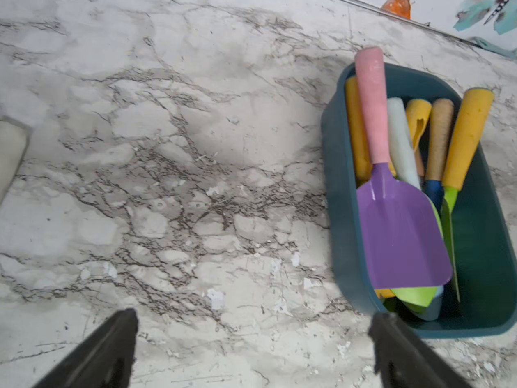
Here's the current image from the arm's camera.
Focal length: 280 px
The sideways correction needed to align the end effector with the dark teal storage box at pixel x=485, y=313 is 0.21 m to the right.
Moving straight along its axis, the tool tip reaches the level of the purple shovel at pixel x=406, y=255 after 0.12 m.
Moving straight along its axis, the tool tip reaches the level of the dark teal storage box at pixel x=485, y=313 after 0.10 m.
